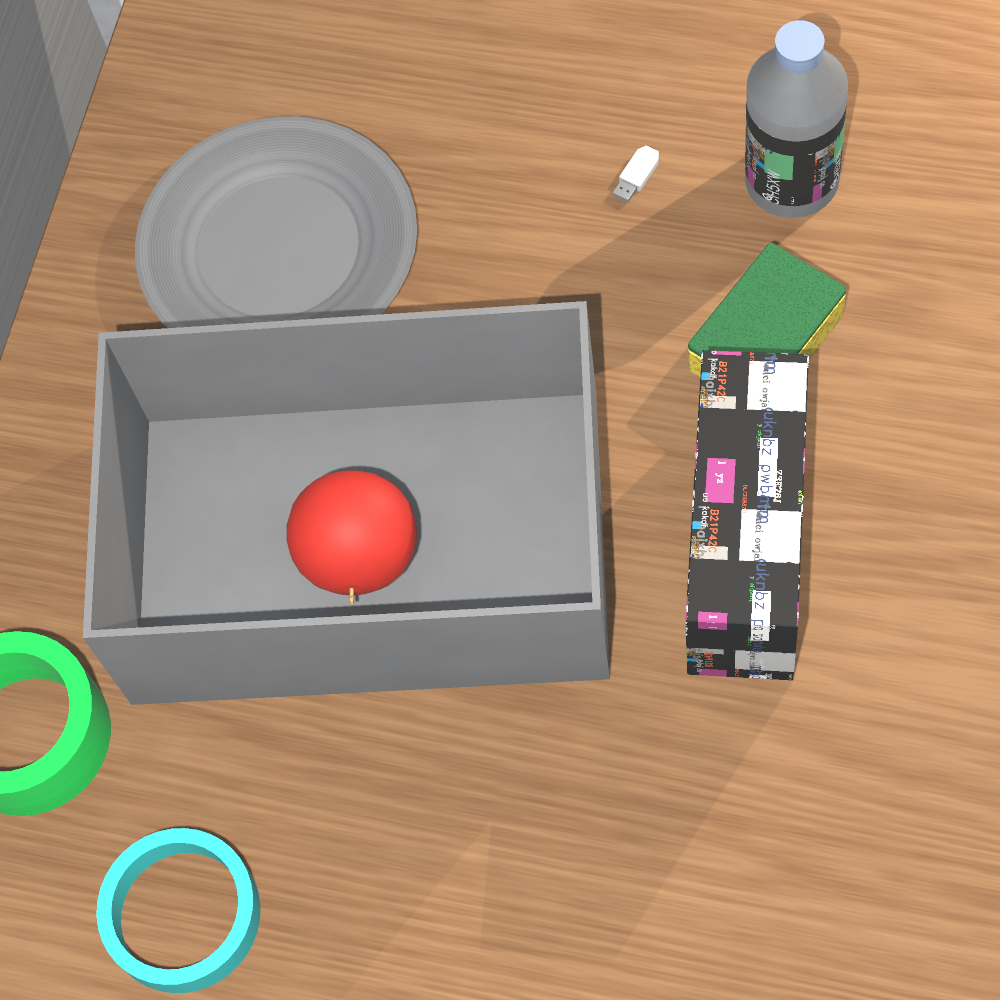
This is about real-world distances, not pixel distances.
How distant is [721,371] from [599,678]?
203 mm

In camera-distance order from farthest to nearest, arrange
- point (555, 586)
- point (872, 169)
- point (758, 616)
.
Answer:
point (872, 169)
point (555, 586)
point (758, 616)

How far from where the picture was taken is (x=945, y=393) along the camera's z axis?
4.802 feet

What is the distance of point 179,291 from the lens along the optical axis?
1531 millimetres

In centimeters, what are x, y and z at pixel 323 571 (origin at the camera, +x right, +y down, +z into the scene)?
(-10.7, 4.4, 138.5)

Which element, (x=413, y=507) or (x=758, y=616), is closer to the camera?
(x=758, y=616)

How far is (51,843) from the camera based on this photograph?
1.39 metres

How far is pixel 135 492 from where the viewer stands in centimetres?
145.1

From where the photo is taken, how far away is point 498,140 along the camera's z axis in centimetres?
157.1

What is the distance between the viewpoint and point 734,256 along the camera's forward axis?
151.8cm

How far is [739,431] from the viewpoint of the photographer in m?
1.36

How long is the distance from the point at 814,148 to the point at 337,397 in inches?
13.59

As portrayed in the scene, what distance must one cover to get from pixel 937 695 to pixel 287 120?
59.3cm

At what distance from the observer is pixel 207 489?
4.851ft

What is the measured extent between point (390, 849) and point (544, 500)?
0.24 meters

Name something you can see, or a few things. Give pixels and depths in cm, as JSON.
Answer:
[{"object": "plug", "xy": [636, 173], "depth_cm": 154.2}]

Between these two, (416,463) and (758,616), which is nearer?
(758,616)

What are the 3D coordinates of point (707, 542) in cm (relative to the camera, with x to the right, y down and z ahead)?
(12.2, 2.5, 133.4)
